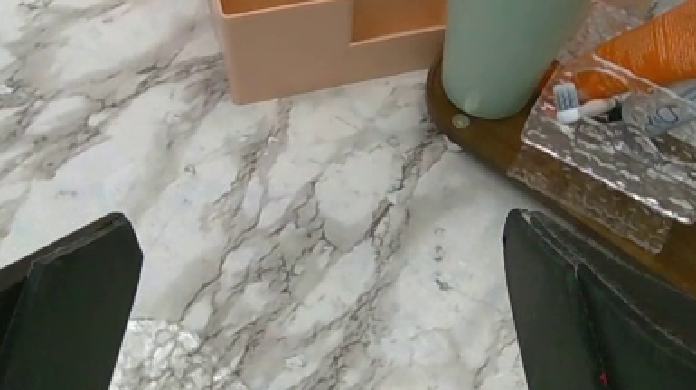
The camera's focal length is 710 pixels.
gripper right or left of the orange tube at (x=695, y=40)? Left.
Keeping the peach organizer at (x=317, y=8) still, would the gripper need to go left to be in line with it? Yes or no? Yes.
